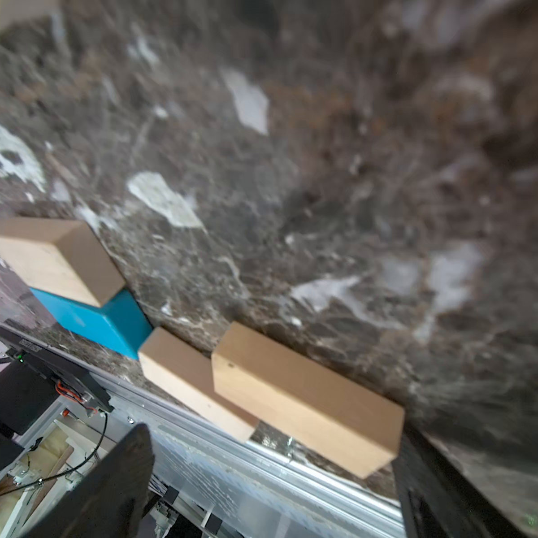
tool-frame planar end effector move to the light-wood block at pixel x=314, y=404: 1.2 cm right, then 1.6 cm up
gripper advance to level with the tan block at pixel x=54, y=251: 3.1 cm
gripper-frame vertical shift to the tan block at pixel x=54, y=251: 4.8 cm up
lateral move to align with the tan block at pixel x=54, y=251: 7.4 cm left
